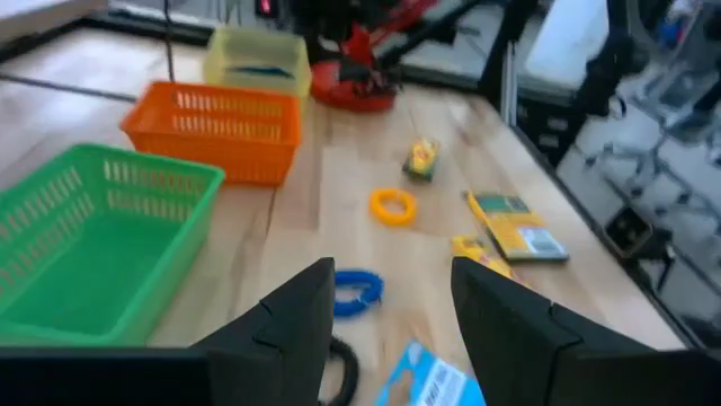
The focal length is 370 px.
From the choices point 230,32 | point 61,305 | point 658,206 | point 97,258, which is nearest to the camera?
point 61,305

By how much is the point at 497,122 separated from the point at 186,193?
539mm

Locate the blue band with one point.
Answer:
[359,290]

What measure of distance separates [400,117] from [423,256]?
302mm

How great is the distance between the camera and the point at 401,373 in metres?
0.213

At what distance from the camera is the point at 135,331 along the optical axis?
0.638 feet

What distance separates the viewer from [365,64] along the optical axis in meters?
0.576

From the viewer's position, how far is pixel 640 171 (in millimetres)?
2847

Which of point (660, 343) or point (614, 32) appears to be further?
point (614, 32)

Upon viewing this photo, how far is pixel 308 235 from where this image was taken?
328 mm

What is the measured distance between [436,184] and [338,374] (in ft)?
0.875

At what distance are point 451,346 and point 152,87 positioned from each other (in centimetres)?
37.1

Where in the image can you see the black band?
(337, 361)

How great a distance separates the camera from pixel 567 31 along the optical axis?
413.7cm

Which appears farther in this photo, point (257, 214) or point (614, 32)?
point (614, 32)

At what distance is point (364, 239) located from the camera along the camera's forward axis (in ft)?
1.107

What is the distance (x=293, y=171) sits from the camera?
400mm

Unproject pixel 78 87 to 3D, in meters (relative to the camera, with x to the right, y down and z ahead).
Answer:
(-0.355, -0.148, 0.448)

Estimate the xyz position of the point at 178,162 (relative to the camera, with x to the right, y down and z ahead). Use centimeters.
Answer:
(-14.1, -3.3, 27.6)
